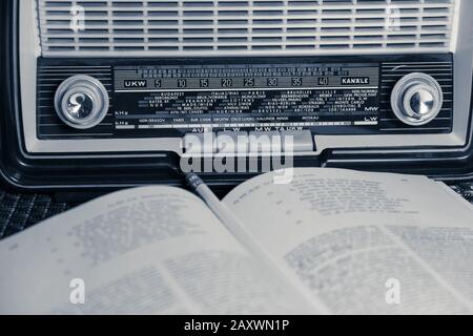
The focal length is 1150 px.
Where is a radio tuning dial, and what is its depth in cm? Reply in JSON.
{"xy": [81, 102], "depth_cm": 86.4}
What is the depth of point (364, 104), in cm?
88.8
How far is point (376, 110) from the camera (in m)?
0.89
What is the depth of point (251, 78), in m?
0.87
